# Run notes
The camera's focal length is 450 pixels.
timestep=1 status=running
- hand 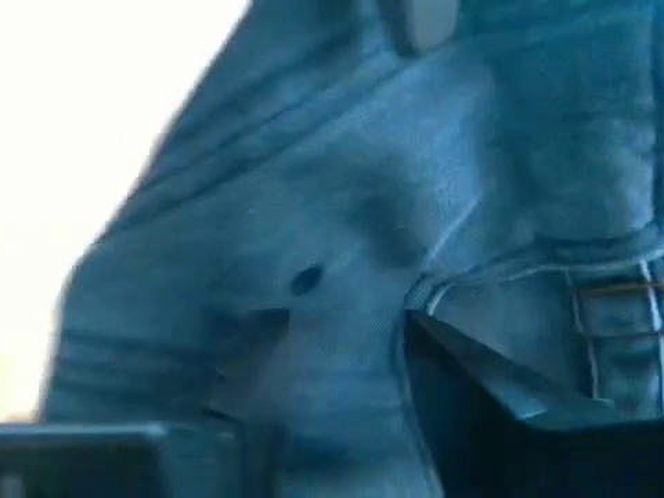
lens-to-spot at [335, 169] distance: 12.3 cm
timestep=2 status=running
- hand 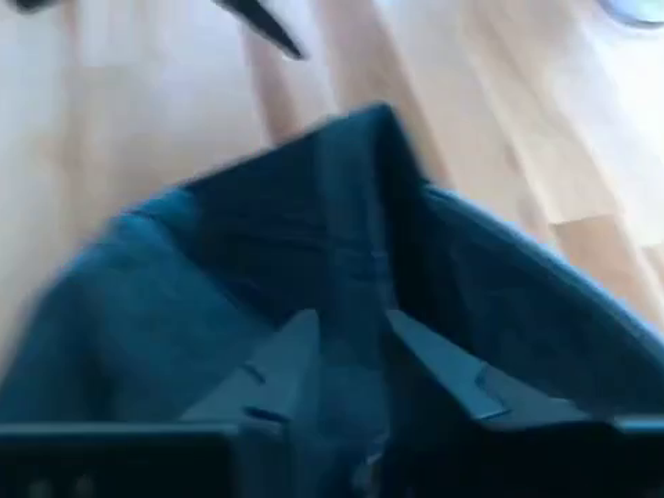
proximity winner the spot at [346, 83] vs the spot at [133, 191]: the spot at [133, 191]
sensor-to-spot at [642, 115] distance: 26.2 cm
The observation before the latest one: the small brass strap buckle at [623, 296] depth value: 12.2 cm
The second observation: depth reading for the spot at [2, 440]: 3.3 cm
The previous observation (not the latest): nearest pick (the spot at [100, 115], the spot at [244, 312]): the spot at [244, 312]
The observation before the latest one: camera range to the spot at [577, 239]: 12.6 cm
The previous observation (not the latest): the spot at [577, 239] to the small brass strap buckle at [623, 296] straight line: 1.9 cm
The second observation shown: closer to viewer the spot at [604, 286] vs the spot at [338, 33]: the spot at [604, 286]
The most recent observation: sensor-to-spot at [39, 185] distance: 19.8 cm
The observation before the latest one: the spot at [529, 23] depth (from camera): 13.5 cm
